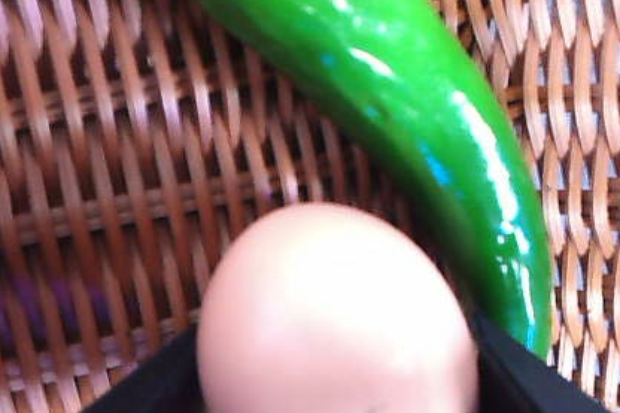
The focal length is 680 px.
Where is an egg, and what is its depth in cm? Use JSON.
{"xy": [337, 357], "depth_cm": 8.7}
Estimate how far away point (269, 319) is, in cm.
9.0
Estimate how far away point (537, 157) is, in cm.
13.4
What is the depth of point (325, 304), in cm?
9.0
